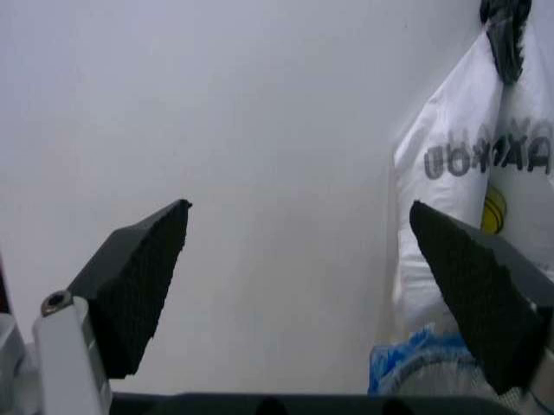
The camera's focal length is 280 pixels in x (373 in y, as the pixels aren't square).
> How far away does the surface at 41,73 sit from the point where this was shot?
Somewhere near 40.7 centimeters.
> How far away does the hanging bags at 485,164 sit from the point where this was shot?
Somewhere near 36.8 centimeters.
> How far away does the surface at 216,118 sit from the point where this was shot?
Somewhere near 41.7 centimeters.
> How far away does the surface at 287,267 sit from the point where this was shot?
Somewhere near 46.4 centimeters.
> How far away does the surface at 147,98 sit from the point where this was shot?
Somewhere near 41.2 centimeters.
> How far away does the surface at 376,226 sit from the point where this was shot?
Somewhere near 44.8 centimeters.
